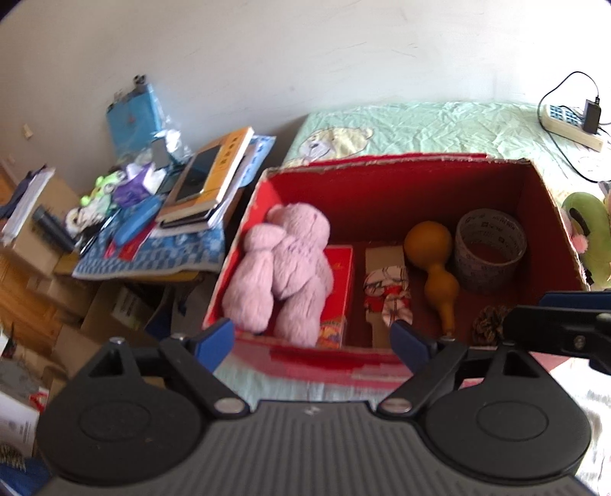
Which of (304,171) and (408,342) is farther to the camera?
(304,171)

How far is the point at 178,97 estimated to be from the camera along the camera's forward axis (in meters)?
0.661

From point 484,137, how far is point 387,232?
1.069 ft

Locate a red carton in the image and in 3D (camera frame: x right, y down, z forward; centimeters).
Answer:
(338,290), at (2.3, 3.6, 28.1)

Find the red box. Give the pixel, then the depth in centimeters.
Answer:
(382,183), 28.4 centimeters

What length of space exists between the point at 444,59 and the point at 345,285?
1.833 ft

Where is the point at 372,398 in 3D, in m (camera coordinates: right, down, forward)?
(0.055, 0.141, 0.249)

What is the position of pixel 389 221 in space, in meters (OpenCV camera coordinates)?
(0.086, -0.038, 0.324)

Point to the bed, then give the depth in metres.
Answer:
(439, 122), 0.504 metres

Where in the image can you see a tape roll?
(488,248)

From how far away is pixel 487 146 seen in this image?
1.396ft

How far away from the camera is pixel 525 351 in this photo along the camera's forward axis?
7.4cm

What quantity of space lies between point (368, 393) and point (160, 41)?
0.879 meters

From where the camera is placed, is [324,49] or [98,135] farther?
[98,135]

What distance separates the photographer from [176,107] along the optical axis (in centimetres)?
68.8

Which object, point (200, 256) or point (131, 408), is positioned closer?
point (131, 408)

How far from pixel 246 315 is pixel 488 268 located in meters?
0.225

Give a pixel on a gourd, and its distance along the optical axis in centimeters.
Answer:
[431, 259], 28.2 centimeters

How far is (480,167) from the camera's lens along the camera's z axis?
0.237 metres

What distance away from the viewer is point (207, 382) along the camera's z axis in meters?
0.068

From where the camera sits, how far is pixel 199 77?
607mm

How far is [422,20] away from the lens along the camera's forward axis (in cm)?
40.9

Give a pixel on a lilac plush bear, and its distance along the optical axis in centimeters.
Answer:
[282,267], 24.8 centimeters
